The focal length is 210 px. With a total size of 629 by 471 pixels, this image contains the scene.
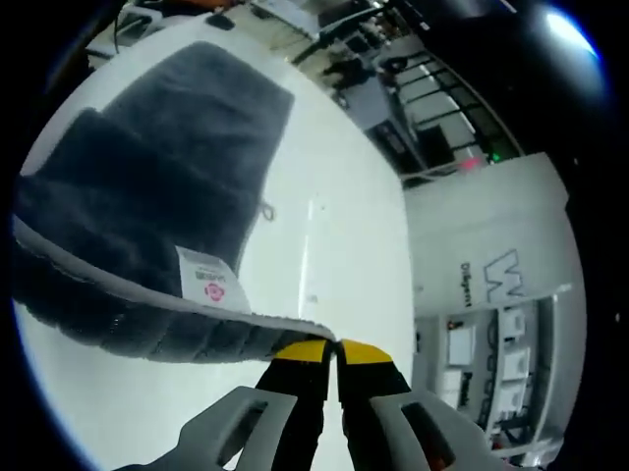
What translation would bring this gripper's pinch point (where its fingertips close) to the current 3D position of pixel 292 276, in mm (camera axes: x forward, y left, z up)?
(218, 70, 2)

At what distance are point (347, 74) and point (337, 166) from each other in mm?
3062

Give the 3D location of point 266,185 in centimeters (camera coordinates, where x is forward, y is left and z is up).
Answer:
(34.2, 10.5, 10.2)

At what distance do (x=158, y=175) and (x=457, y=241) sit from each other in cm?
290.3

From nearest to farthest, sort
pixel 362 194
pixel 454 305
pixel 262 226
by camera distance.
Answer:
pixel 262 226, pixel 362 194, pixel 454 305

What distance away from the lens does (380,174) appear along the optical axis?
0.818 meters

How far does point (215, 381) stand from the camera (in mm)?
198

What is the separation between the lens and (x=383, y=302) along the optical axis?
585 millimetres

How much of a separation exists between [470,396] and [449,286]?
1568mm

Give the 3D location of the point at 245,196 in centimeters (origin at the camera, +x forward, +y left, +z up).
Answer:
(29.9, 12.7, 7.4)

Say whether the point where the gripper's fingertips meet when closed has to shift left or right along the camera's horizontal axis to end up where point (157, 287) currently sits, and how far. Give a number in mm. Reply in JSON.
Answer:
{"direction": "left", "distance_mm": 206}

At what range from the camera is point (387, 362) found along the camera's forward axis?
8.3 centimetres

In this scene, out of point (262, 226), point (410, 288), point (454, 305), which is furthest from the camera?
point (454, 305)

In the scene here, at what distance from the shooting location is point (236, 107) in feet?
1.005

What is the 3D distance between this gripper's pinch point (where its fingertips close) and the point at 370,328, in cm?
41.8

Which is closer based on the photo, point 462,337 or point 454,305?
point 462,337

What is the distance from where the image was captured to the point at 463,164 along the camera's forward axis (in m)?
2.320

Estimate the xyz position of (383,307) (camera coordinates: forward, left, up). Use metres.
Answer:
(0.582, -0.166, -0.186)

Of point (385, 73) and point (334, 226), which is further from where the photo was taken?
point (385, 73)

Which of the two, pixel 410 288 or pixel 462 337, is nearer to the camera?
pixel 410 288

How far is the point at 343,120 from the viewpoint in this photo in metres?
0.668

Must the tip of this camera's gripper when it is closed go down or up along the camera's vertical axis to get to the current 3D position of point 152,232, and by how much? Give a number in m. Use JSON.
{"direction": "up", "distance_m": 0.071}

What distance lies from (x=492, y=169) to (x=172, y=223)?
132.62 inches

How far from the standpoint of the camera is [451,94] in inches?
136.52

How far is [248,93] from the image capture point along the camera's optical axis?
0.334 meters

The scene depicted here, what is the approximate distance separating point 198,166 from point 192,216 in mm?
77

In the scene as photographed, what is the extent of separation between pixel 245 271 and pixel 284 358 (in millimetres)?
217
